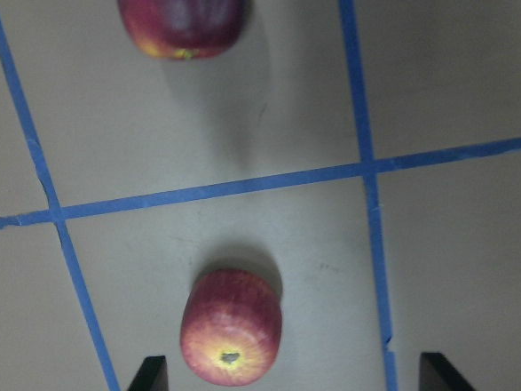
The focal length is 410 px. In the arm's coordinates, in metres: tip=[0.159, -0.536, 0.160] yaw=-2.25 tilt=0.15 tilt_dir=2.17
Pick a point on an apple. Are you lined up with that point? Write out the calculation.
Apple: at (232, 322)
Spot straight below the gripper: (285, 235)
Error right in the picture ≈ -0.036 m
Error up in the picture ≈ -0.040 m
Picture right, in the arm's axes = (cos(yaw), sin(yaw)) = (cos(-2.25), sin(-2.25)) = (-0.628, -0.778)
Picture up, in the arm's axes = (-sin(yaw), cos(yaw)) = (0.778, -0.628)
Move = error right * picture right + error up * picture up = -0.036 * (-0.628, -0.778) + (-0.040) * (0.778, -0.628) = (-0.009, 0.053) m
Target = tip + move = (0.159, -0.536) + (-0.009, 0.053) = (0.150, -0.483) m
Length of the move = sqrt((-0.009)^2 + 0.053^2) = 0.054 m
Lined up (within 0.02 m)? 0.054 >= 0.02, so no
